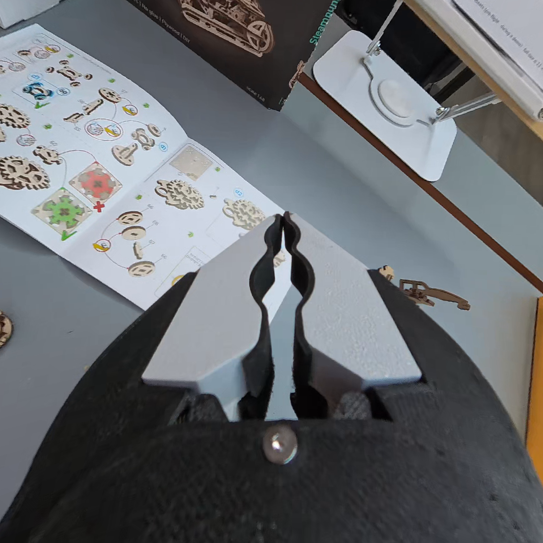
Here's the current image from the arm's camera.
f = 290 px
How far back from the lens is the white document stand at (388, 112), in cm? 36 centimeters
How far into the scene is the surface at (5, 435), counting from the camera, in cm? 18 centimeters
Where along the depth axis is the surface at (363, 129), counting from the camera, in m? 0.35 meters
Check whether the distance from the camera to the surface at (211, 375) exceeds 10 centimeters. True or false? False
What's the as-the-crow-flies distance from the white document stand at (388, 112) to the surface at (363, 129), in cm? 5 centimeters
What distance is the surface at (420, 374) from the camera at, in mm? 66 millimeters
